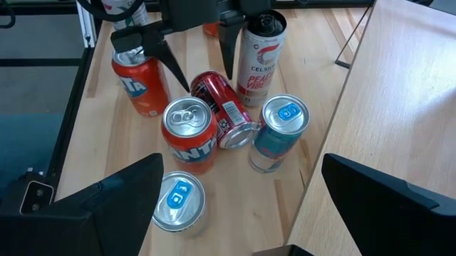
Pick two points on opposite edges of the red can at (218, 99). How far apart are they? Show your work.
Physical span ≈ 12.8 cm
Opposite edges: (204, 73), (243, 144)
Span in the image = √((243 - 204)² + (144 - 73)²) = 81 px
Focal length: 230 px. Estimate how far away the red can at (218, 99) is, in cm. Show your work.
Depth = focal length · physical span / span in the image = 230 · 12.8 / 81 = 36.3 cm
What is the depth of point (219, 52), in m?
0.48
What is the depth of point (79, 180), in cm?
34.0
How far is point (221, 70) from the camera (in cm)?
45.2
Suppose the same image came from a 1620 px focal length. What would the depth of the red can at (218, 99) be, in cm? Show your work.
Depth = focal length · physical span / span in the image = 1620 · 12.8 / 81 = 256.0 cm
